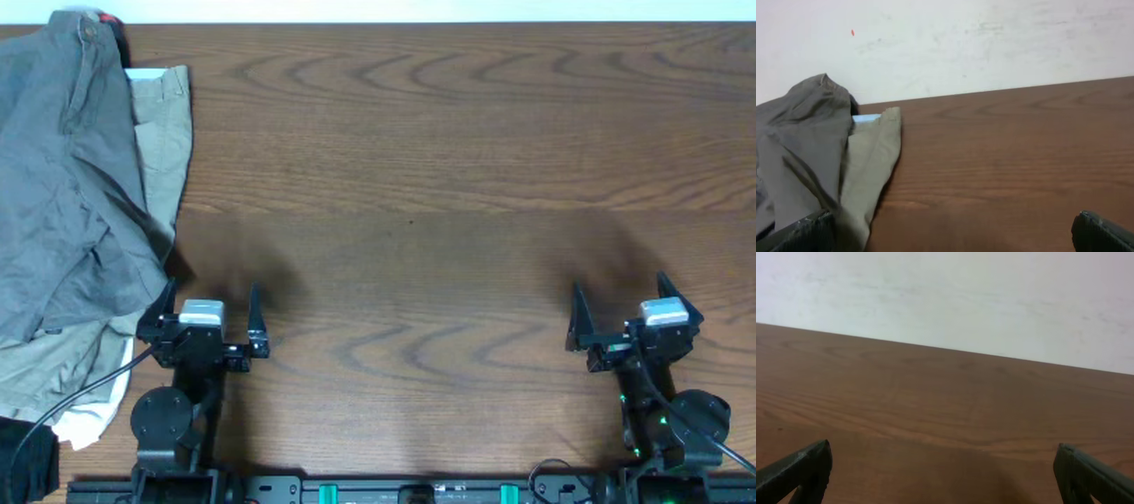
Is the grey shorts at (775, 174) still farther away than 200 millimetres along the line the tool tip is pointing? Yes or no?
No.
Camera view: the grey shorts at (775, 174) left or right of the gripper?
Left.
